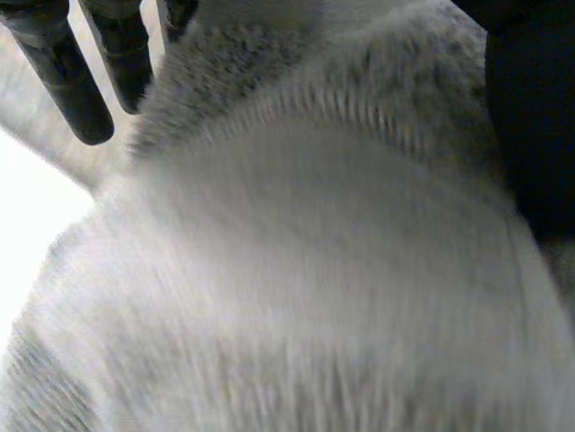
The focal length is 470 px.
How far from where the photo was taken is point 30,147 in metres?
0.487

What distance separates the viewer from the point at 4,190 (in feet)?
1.433

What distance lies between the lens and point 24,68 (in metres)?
0.481

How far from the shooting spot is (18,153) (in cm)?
47.3

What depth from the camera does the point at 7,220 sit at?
0.420 metres

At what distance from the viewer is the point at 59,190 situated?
0.476 meters

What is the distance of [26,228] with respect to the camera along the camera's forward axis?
0.427 m

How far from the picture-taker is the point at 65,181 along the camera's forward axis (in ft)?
1.603
